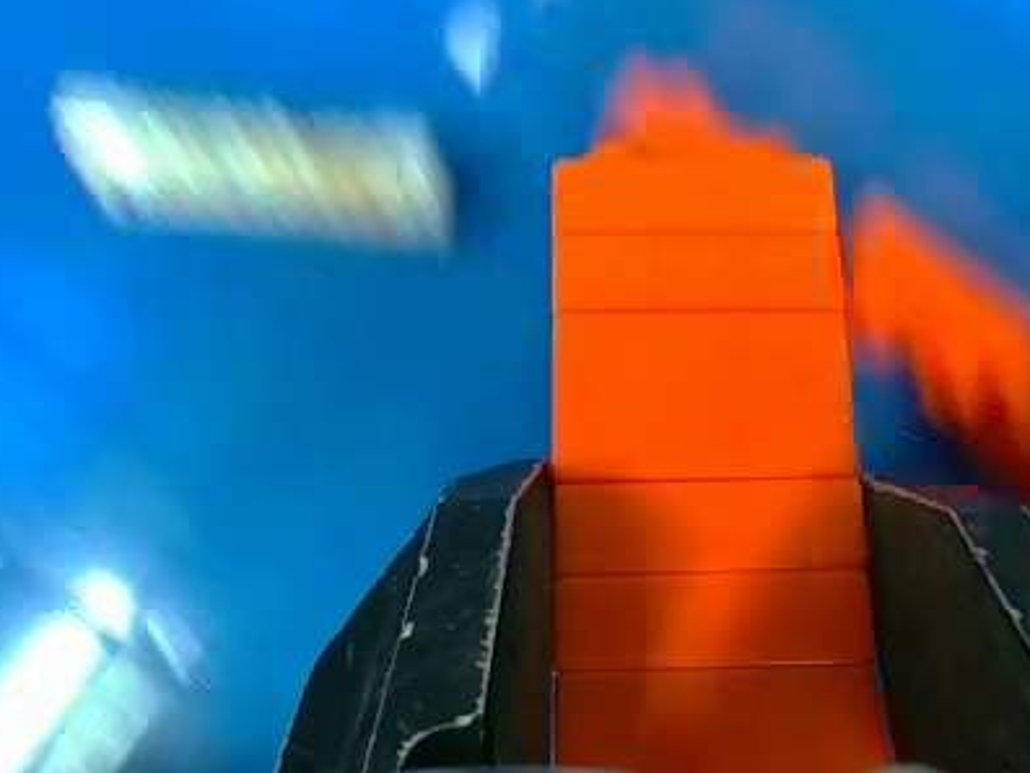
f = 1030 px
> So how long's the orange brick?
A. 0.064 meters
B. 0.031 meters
B. 0.031 meters
